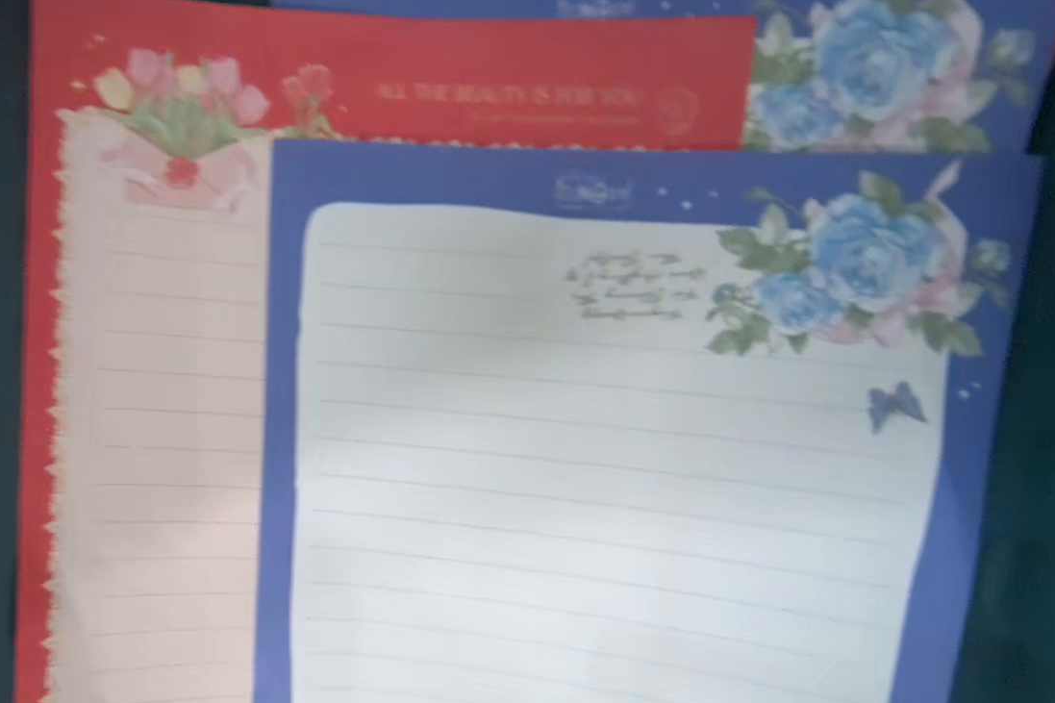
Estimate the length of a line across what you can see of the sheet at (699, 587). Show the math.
Physical span: about 16.9 cm
Opposite edges: (260, 570), (966, 598)
Span in the image = sqrt((966 - 260)^2 + (598 - 570)^2) = 707 px
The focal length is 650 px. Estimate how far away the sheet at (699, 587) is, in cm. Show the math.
Depth = focal length * physical span / span in the image = 650 * 16.9 / 707 = 15.5 cm
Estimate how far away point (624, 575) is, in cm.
16.1
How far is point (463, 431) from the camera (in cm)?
16.4
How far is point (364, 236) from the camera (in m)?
0.161
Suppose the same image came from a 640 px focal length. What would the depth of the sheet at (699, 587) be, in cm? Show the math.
Depth = focal length * physical span / span in the image = 640 * 16.9 / 707 = 15.3 cm
